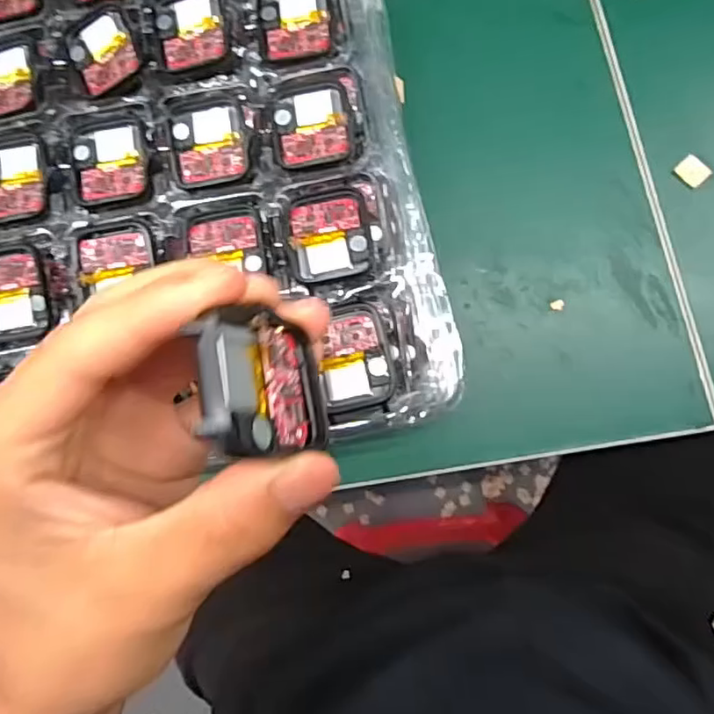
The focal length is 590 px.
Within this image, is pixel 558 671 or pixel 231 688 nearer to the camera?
pixel 558 671

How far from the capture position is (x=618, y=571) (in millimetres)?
498

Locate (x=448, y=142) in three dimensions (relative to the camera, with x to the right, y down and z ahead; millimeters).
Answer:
(56, -133, 347)

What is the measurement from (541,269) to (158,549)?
258 millimetres

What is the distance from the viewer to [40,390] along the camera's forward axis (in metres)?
0.143

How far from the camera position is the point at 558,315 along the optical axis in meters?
0.336

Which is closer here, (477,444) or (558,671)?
(477,444)

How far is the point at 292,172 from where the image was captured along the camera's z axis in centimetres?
27.0

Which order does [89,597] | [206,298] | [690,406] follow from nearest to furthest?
[206,298], [89,597], [690,406]

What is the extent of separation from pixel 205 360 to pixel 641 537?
46.7 cm

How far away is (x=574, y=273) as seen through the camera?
0.334 meters

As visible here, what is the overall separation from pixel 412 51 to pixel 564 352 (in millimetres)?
204

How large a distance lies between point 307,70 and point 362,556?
445mm

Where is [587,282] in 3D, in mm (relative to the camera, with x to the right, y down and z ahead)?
(129, -45, 334)

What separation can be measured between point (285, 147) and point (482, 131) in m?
0.140

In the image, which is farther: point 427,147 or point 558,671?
point 558,671

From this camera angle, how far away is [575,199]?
33.4 centimetres

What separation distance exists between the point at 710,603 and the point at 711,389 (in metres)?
0.251

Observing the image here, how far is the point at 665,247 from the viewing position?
33.1 cm

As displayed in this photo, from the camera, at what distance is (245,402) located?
5.61 inches

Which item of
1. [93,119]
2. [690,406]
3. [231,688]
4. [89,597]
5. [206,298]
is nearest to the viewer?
[206,298]

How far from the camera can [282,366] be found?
0.525 feet

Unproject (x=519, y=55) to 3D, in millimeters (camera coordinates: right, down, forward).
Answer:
(100, -187, 344)
